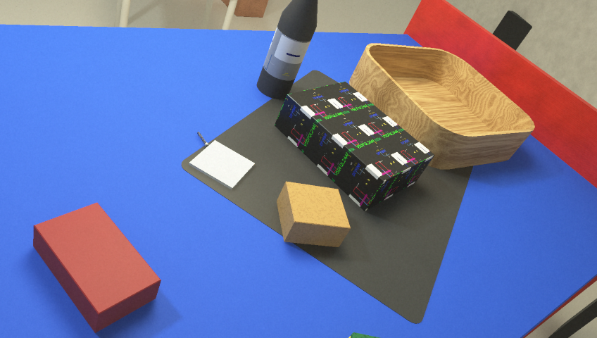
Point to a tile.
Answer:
(222, 164)

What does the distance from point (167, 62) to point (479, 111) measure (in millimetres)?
683

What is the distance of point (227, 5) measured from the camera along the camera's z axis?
9.195 ft

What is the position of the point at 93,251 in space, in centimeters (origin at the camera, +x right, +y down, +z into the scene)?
(-19.4, 7.8, 45.1)

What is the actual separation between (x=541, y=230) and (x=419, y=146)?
276 millimetres

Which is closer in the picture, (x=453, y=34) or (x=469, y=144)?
(x=469, y=144)

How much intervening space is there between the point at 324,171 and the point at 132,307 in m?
0.36

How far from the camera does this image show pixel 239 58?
0.89m

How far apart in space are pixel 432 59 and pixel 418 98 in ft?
0.42

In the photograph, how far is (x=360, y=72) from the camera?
93.7 centimetres

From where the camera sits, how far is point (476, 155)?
88.2 centimetres

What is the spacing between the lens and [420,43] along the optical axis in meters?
1.31

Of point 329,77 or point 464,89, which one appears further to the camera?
point 464,89

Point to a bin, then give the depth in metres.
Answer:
[444, 101], 1.074 metres

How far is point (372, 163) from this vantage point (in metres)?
0.67

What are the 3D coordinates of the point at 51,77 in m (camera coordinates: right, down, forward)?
(-0.343, -0.127, 0.664)

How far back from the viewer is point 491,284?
67.4cm

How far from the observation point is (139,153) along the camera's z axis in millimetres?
616

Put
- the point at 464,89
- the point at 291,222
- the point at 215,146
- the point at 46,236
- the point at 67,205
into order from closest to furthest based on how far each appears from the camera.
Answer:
the point at 46,236 < the point at 67,205 < the point at 291,222 < the point at 215,146 < the point at 464,89

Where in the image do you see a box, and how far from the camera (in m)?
(96, 265), 0.442 m
